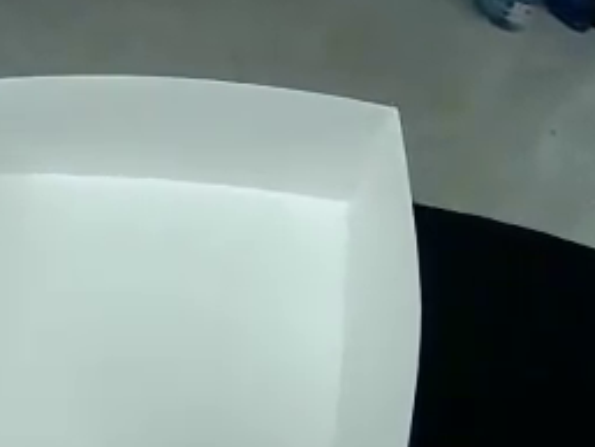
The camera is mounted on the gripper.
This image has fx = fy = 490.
Taking the point at (68, 431) as the reference, the point at (191, 221) is farther away by 10 cm.
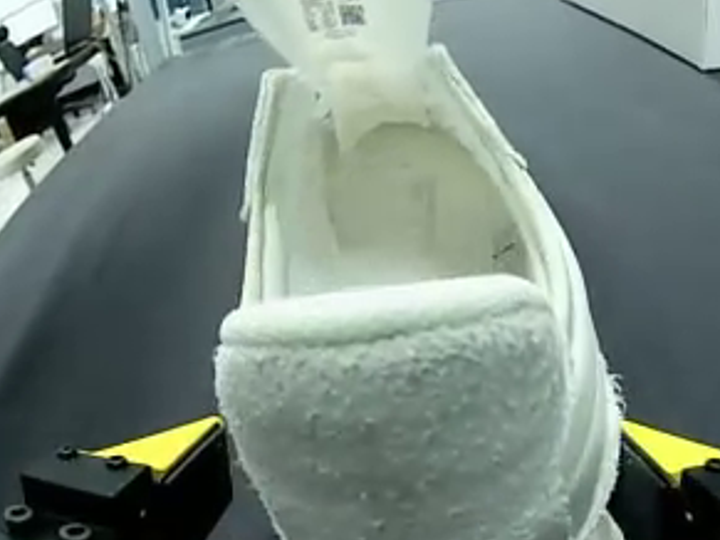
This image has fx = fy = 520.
Taking the point at (102, 422) as the reference, the point at (16, 58) is farther away by 331 cm.
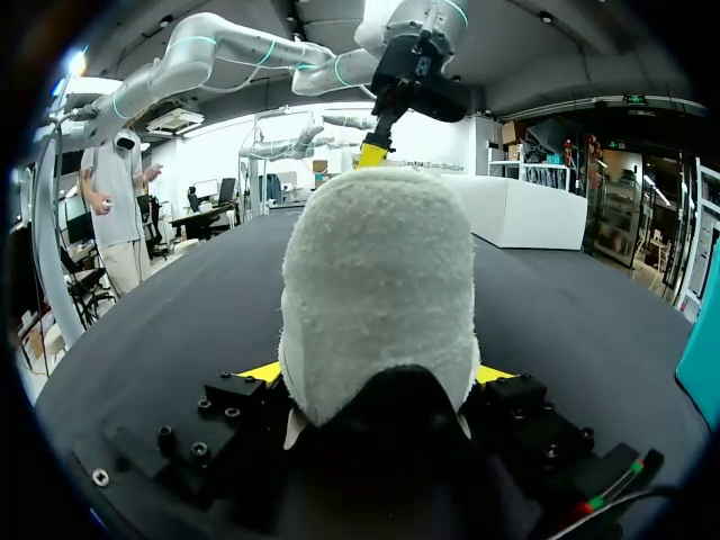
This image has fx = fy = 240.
Taking the point at (200, 350) as the reference, the point at (276, 206) is farther away by 106 cm.
